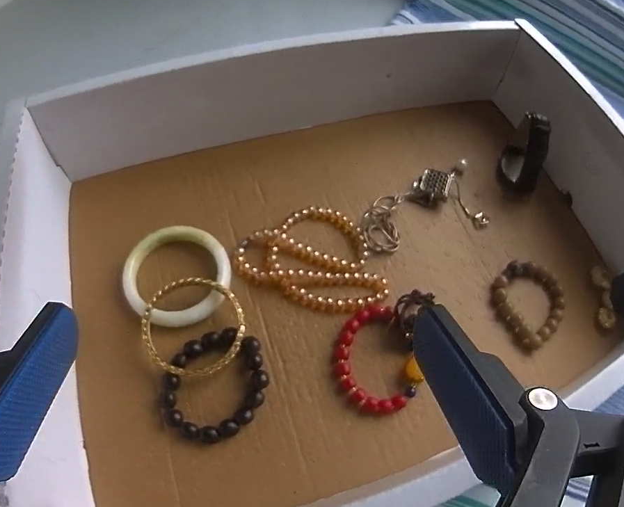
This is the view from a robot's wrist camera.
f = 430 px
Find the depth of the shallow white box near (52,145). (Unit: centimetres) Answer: Estimated at 29.1 cm.
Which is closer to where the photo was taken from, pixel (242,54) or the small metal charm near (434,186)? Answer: That would be pixel (242,54).
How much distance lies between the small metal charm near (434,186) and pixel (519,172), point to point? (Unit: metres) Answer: 0.101 m or so.
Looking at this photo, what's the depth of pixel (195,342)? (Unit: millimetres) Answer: Close to 272 mm.
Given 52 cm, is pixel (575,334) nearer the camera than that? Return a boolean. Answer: true
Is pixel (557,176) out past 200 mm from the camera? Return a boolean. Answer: true
